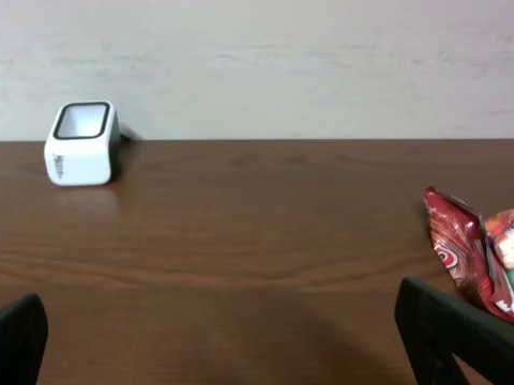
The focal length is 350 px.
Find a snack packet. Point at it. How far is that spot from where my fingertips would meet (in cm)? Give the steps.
Where the fingertips would meet: pixel (211, 318), depth ≈ 9.5 cm
Snack packet: pixel (462, 241), depth ≈ 33.7 cm
Forward = object depth − fingertip depth = 33.7 − 9.5 = 24.2 cm
Right of the fingertips ≈ 24.5 cm
Down from the fingertips ≈ 1.4 cm
Straight-line distance = √(forward² + right² + down²) = √(24.2² + 24.5² + 1.4²) = 34.5 cm
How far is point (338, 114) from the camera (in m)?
0.578
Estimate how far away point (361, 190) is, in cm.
46.1
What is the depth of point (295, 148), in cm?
57.8
